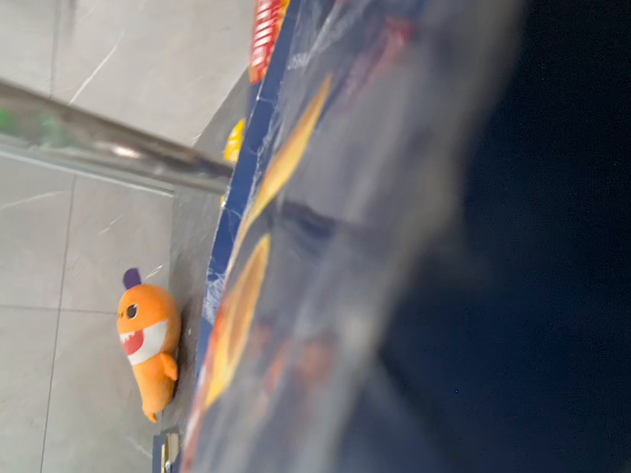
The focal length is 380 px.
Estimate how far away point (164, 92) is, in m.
0.621
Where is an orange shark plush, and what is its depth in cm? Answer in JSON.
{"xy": [148, 317], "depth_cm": 60.1}
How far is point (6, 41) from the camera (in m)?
0.516
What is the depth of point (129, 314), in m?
0.605
